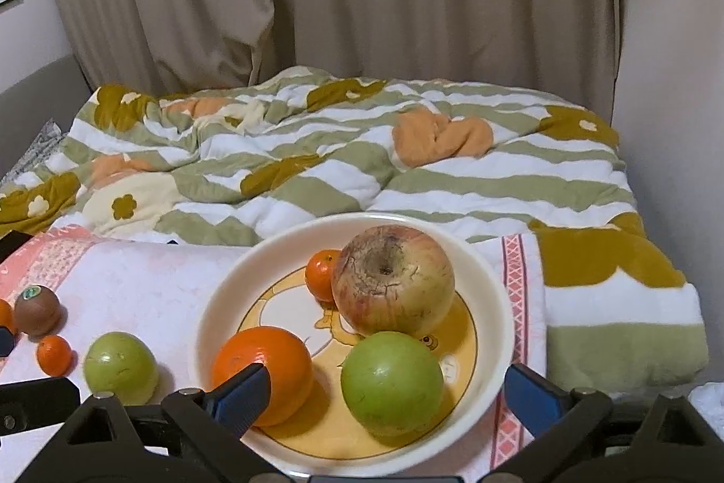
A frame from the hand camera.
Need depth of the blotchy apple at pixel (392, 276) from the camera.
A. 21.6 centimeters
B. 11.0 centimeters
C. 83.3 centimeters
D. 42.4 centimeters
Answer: A.
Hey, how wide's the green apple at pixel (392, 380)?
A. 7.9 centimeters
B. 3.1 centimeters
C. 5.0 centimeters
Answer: C.
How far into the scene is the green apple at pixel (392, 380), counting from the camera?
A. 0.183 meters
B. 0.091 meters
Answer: A.
